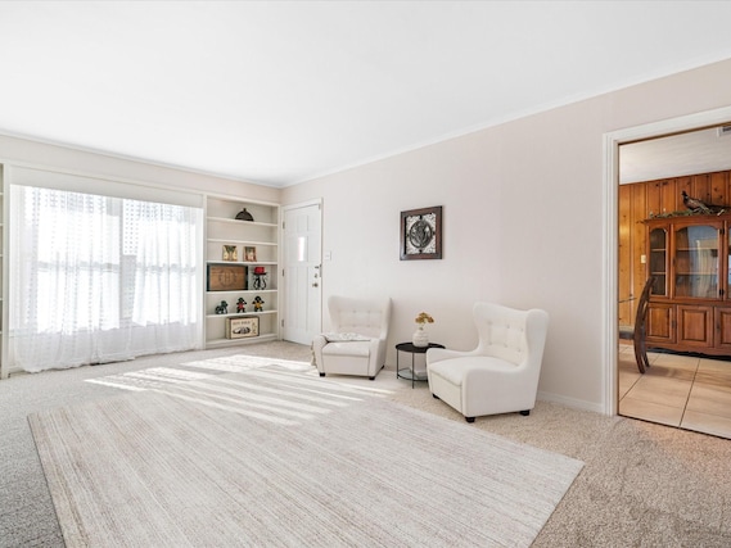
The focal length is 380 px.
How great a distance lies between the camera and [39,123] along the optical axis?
4.05 meters

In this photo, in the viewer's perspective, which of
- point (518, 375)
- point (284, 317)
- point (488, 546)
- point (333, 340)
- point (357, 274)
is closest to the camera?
point (488, 546)

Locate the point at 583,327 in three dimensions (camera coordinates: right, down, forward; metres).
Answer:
(1.86, 0.46, 3.15)

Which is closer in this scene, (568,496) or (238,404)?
(568,496)

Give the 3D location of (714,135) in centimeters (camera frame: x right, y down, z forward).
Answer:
(374, -149, 391)

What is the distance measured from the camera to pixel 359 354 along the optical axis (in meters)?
4.10

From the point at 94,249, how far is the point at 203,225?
4.50 ft

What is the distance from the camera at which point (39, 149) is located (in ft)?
14.9

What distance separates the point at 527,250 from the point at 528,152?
0.93 meters

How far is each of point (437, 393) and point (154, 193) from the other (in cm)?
466

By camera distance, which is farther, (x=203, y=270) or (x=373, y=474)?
(x=203, y=270)

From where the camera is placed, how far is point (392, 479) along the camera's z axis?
211 cm

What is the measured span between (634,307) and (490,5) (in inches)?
229

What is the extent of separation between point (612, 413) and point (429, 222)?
2501mm

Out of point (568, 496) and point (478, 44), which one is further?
point (478, 44)

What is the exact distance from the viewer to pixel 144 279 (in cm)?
523

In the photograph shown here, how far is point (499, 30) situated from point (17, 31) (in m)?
3.04

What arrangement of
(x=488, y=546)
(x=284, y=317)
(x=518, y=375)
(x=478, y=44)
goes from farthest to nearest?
(x=284, y=317) > (x=518, y=375) > (x=478, y=44) > (x=488, y=546)

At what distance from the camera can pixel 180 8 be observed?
87.6 inches

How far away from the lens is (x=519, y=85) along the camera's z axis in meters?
3.05

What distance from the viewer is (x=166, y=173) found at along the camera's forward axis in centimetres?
545

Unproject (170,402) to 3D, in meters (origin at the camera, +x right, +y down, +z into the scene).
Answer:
(-1.72, 1.14, 3.42)

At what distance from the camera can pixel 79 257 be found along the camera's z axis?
15.5 feet
